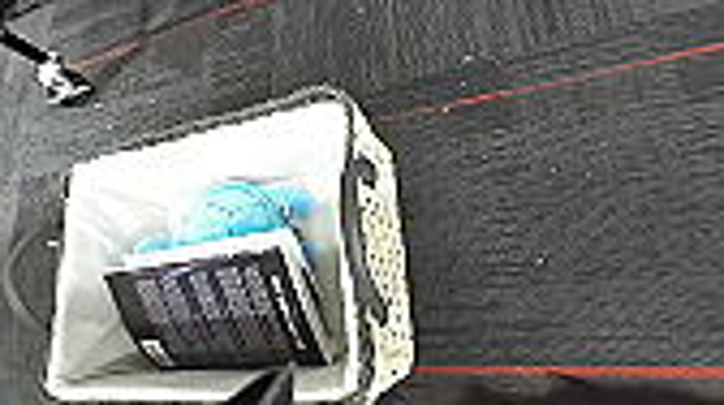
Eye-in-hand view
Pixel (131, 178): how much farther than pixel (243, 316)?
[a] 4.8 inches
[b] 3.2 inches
b
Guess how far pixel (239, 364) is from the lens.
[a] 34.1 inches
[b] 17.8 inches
b
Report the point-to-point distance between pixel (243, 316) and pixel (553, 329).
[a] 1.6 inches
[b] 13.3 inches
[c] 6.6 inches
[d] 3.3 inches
b
